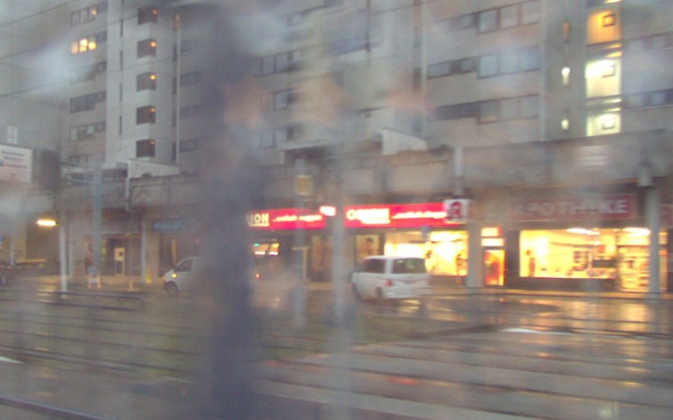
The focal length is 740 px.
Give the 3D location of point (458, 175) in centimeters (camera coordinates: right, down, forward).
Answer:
(534, -151, 3529)

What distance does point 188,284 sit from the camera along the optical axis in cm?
3487

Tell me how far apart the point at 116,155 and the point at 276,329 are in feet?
162

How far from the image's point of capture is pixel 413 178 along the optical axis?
36.3 meters

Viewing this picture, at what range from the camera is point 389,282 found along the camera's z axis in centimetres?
2970

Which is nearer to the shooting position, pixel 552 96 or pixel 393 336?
pixel 393 336

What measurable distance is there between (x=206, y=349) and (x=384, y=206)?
109ft

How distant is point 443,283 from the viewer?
42.7m

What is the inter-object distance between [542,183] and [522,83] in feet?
50.8

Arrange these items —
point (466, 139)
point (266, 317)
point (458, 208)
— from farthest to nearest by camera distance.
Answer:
1. point (466, 139)
2. point (458, 208)
3. point (266, 317)

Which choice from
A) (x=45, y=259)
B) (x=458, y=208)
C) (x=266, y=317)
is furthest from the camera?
(x=45, y=259)

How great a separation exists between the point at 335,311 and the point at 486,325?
3.32 m

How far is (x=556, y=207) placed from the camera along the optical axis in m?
34.7

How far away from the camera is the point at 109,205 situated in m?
46.6

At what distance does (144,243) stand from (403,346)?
36.4 meters

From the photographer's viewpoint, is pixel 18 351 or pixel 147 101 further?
pixel 147 101

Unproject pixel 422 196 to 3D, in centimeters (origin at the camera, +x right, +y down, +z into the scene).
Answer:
(451, -70, 4203)

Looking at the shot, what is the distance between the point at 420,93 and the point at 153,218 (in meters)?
19.3

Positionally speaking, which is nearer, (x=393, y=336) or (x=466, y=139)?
(x=393, y=336)

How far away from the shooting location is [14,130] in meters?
35.9

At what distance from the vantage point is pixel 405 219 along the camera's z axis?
38.0 metres

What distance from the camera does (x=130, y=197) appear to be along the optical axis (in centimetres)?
4579

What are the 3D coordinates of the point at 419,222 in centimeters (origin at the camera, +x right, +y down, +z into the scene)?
(392, 61, 3763)
